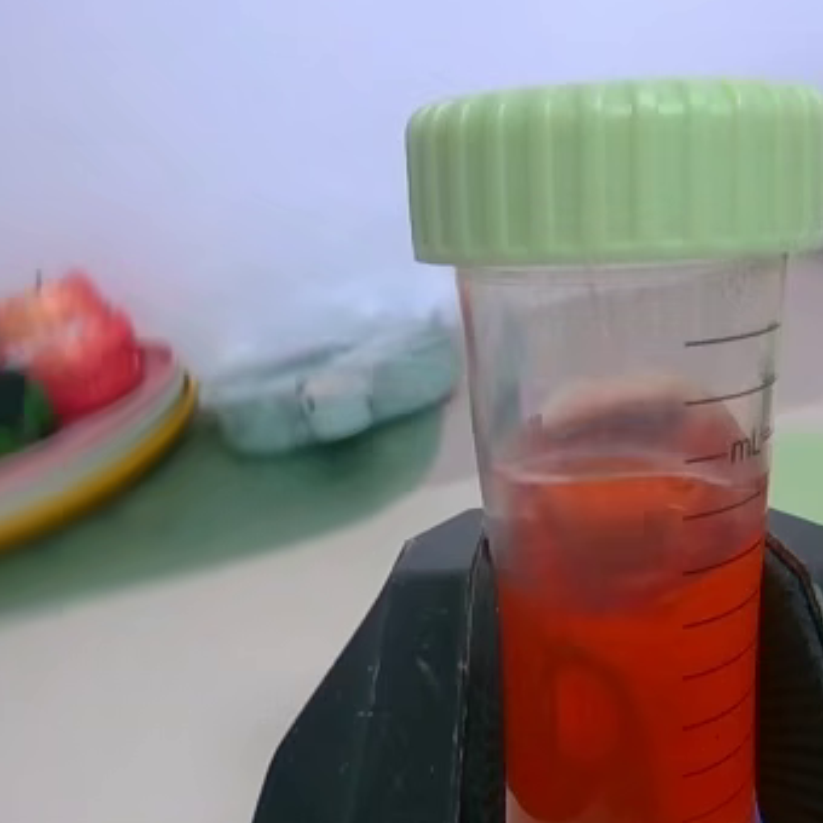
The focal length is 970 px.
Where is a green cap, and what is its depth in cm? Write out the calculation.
Position in the image: (620, 173)
Opposite edges: (616, 82), (625, 261)
Size in pixels = sqrt((625 - 616)^2 + (261 - 82)^2) = 179 px
Physical size: about 1.2 cm
Distance from the camera = focal length * physical size / size in pixels = 970 * 1.2 / 179 = 6.5 cm
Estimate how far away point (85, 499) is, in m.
0.456
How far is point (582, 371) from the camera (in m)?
0.072
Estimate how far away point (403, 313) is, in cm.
59.4
